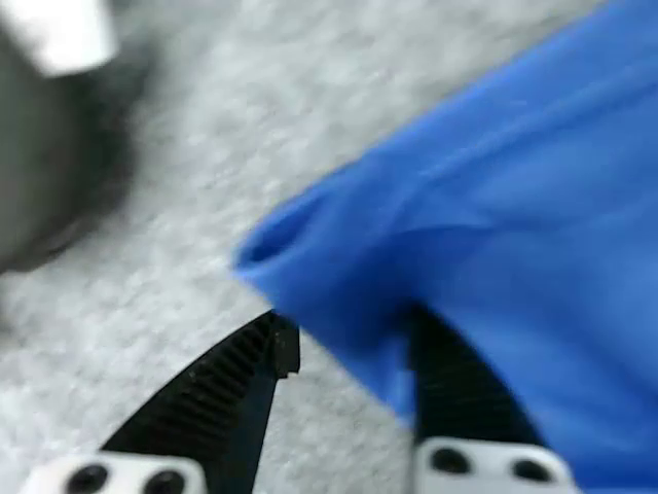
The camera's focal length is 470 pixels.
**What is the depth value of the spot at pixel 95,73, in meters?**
approximately 0.103m

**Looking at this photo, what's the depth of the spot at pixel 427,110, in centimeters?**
approximately 10.5cm

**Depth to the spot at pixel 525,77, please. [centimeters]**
approximately 9.9cm

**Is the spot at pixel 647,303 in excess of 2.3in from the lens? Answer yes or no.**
yes

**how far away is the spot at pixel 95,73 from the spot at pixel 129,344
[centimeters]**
approximately 7.5cm

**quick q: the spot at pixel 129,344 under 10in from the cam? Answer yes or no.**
yes

